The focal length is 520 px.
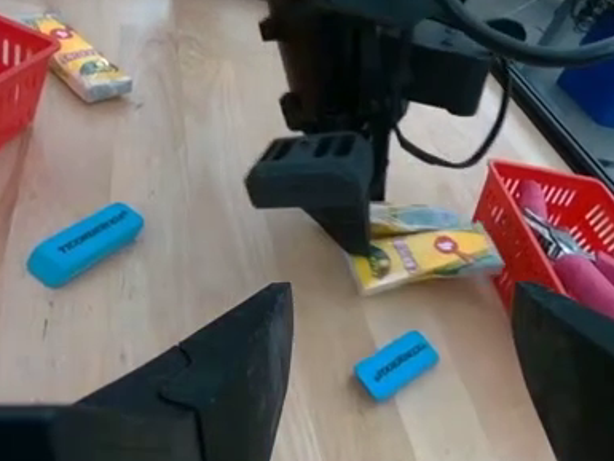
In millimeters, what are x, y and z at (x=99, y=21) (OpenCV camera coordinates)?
(-178, -181, 456)

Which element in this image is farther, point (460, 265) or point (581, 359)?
point (460, 265)

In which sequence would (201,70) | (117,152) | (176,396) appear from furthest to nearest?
(201,70)
(117,152)
(176,396)

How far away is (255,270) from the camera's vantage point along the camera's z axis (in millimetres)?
309

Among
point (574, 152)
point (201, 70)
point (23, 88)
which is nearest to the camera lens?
point (23, 88)

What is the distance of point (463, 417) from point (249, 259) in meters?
0.150

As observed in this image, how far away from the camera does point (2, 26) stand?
31.1 centimetres

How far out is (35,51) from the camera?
313 millimetres

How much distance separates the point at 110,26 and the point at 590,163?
1.582ft

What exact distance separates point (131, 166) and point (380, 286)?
0.575 ft

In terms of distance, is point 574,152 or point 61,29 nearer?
point 61,29

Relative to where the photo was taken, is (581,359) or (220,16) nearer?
(581,359)

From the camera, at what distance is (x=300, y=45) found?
0.263 meters

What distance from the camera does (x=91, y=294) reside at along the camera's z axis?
268 mm

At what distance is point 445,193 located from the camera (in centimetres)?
42.4

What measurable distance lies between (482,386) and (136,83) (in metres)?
0.328

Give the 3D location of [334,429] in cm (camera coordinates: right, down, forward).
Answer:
(1.4, 9.6, 25.2)

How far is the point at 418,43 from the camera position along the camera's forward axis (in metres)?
0.260

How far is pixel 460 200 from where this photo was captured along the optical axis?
0.424 metres

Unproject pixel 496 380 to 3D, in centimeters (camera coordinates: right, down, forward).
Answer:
(11.3, 8.9, 30.1)

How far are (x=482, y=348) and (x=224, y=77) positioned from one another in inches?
12.05

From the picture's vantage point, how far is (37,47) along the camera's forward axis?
311mm

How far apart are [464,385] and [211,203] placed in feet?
0.623
